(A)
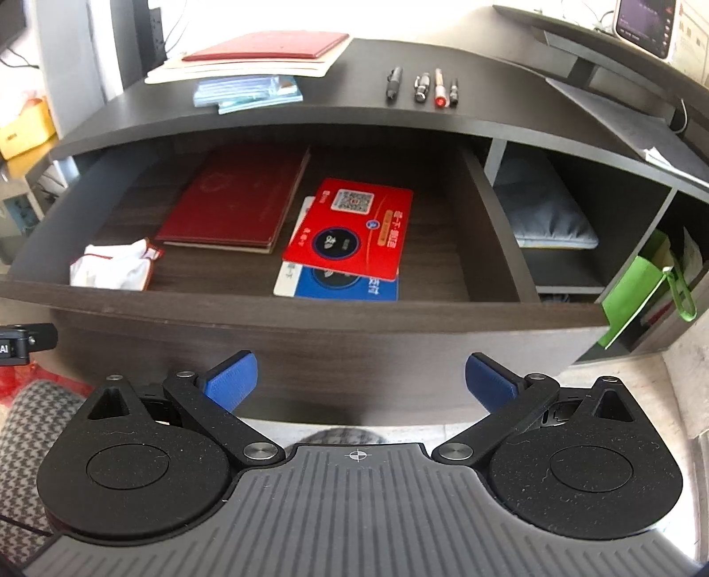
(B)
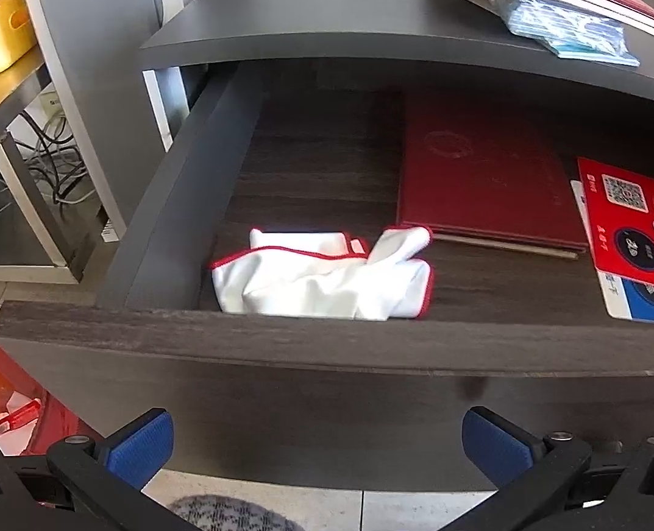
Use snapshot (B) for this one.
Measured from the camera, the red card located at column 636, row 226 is 346 mm away.
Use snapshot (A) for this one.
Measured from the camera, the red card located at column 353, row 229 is 372 mm away.
